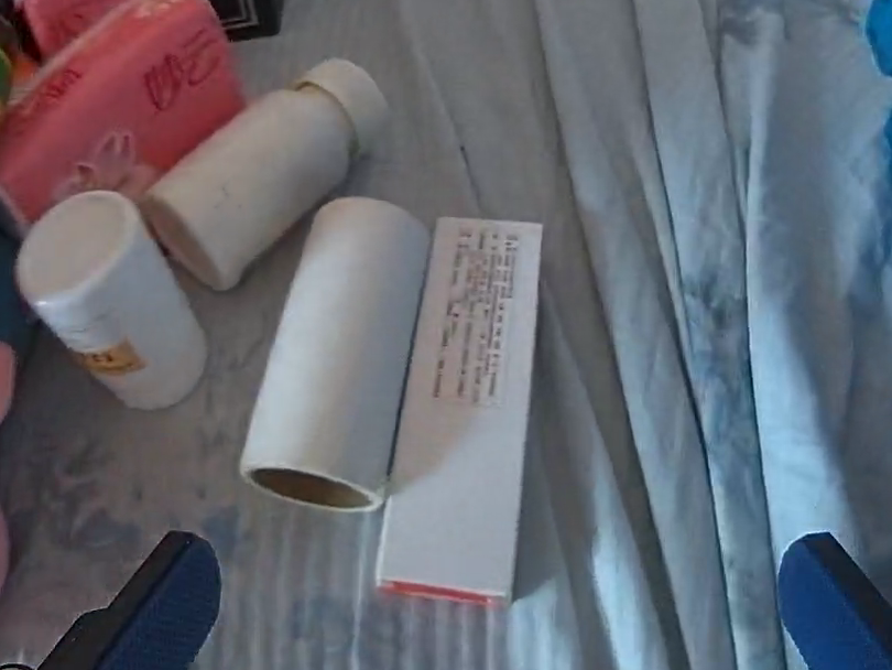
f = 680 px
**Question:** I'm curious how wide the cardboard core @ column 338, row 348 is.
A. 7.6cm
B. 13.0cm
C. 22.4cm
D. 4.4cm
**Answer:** D. 4.4cm

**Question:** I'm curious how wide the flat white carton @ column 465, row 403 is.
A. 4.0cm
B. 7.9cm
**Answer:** A. 4.0cm

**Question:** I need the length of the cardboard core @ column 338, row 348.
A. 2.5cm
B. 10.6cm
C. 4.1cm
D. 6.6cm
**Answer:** B. 10.6cm

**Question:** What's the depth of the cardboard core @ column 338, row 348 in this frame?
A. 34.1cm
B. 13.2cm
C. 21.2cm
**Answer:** C. 21.2cm

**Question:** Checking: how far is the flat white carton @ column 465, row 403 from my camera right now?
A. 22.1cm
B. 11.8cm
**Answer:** A. 22.1cm

